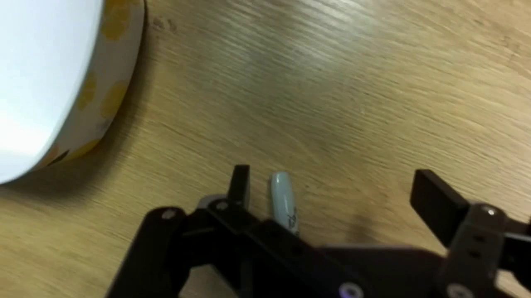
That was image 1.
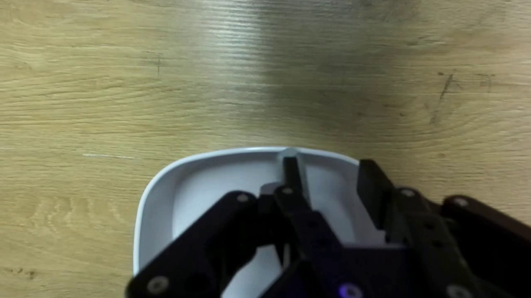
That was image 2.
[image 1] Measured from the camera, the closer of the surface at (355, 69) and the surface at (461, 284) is the surface at (461, 284).
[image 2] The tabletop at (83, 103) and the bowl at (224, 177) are 13.5 centimeters apart.
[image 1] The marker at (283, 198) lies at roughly 21.5 centimeters from the camera.
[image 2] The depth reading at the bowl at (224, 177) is 26.2 centimeters.
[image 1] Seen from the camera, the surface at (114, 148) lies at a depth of 22.3 centimeters.
